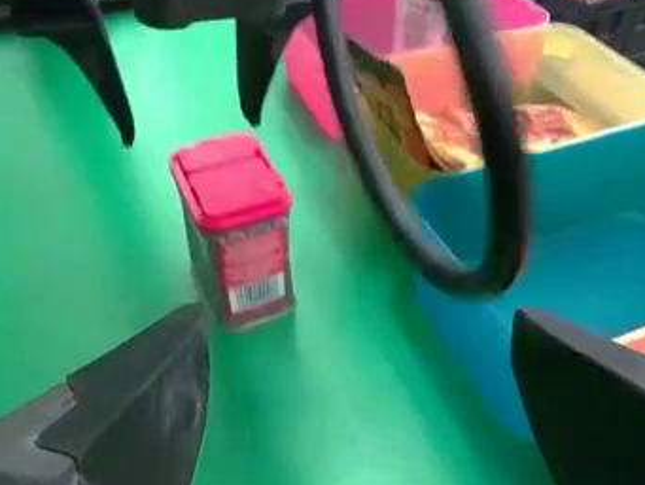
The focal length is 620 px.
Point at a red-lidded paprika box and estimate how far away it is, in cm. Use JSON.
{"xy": [229, 232], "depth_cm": 28.5}
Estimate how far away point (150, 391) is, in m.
0.07
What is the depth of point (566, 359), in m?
0.09
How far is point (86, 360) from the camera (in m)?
0.32
